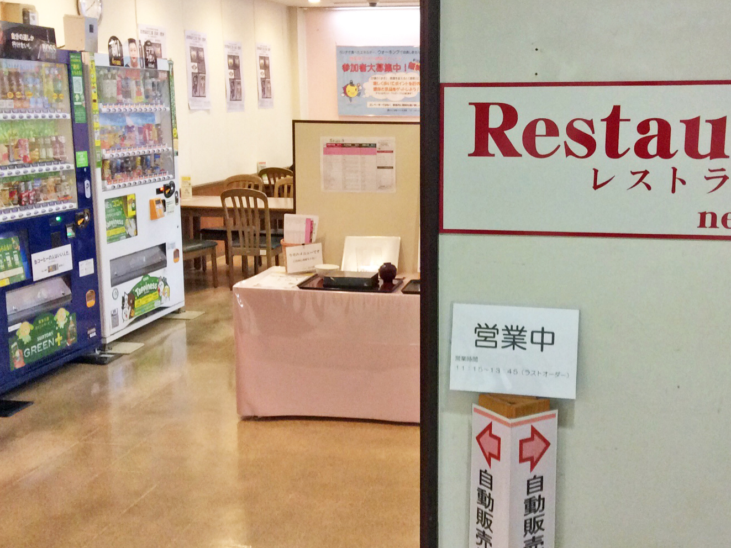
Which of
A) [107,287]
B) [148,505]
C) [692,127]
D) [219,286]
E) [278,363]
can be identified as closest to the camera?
[692,127]

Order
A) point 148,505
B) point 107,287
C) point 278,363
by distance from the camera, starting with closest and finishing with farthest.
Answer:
point 148,505 → point 278,363 → point 107,287

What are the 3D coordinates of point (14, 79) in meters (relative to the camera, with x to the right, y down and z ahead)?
(-1.80, -1.00, 4.44)

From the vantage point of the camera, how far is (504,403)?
6.09 ft

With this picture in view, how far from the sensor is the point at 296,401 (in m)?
4.09

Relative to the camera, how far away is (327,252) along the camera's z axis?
4.42 m

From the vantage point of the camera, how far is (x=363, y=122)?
4167 mm

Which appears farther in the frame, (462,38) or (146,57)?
(146,57)

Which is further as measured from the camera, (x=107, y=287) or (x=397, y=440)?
(x=107, y=287)

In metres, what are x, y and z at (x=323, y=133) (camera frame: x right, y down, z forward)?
(-0.21, -0.71, 4.27)

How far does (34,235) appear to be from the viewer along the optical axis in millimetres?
4592

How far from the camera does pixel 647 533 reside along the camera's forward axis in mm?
1943

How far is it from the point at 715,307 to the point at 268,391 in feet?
8.67

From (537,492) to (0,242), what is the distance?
11.1 ft

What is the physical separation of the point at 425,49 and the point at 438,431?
0.89m

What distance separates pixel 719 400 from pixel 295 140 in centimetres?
287

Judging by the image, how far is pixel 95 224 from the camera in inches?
202

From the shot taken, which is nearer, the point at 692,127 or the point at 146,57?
the point at 692,127

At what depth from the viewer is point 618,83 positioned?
1782 mm

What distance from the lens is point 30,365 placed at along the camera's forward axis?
181 inches

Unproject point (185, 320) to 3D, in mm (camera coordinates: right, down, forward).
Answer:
(-1278, 334, 6063)

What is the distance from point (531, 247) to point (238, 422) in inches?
101

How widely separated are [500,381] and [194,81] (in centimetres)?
693
